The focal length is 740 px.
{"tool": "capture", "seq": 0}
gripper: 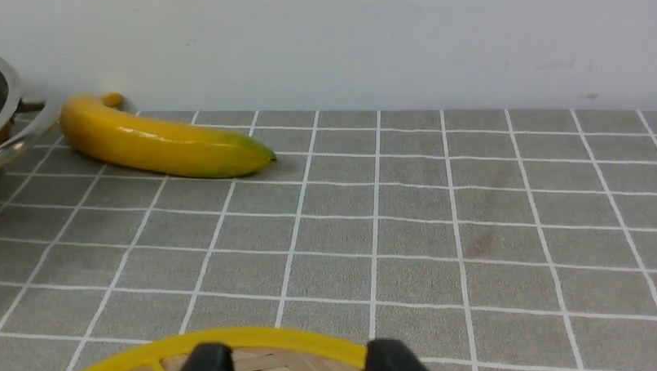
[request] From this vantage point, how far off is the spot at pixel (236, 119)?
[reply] 56.4 centimeters
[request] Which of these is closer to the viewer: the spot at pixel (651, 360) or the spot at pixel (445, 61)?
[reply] the spot at pixel (651, 360)
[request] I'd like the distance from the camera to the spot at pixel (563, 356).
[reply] 34.5 centimeters
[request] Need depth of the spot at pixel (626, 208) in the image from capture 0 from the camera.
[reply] 44.1 centimeters
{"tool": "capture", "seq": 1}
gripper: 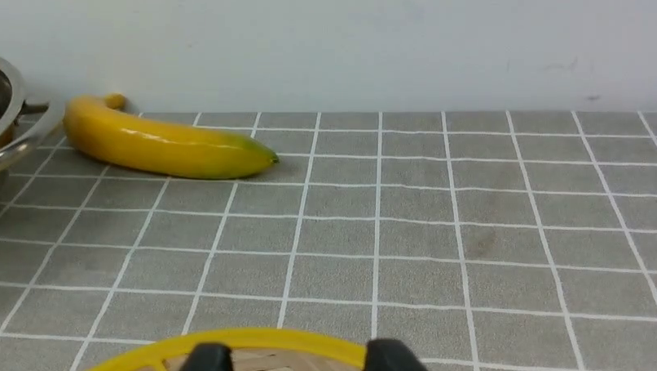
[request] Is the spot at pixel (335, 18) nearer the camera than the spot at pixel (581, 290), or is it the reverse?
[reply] the spot at pixel (581, 290)
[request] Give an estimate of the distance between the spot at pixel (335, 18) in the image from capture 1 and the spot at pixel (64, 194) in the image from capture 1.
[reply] 22.5 centimeters
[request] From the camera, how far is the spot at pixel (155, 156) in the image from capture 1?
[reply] 47.8 centimeters
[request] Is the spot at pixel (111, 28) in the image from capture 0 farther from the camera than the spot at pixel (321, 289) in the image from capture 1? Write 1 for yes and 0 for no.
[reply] 1
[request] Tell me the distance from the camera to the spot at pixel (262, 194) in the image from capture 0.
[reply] 46.9 centimeters
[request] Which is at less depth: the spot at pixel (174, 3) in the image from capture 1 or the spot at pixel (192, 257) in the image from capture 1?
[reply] the spot at pixel (192, 257) in the image from capture 1
